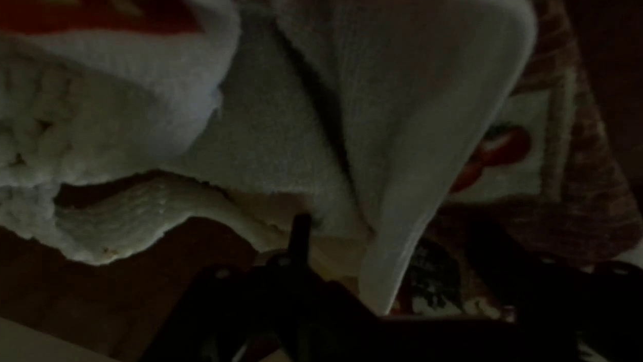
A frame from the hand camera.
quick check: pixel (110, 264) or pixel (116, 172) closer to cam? Pixel (116, 172), by the look of it.
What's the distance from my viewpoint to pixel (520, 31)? It's 8.5cm away.
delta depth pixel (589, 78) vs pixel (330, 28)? 2.3cm, approximately.
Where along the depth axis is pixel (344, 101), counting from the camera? Its depth is about 11.9cm.
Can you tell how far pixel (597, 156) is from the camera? Somewhere near 12.4cm.
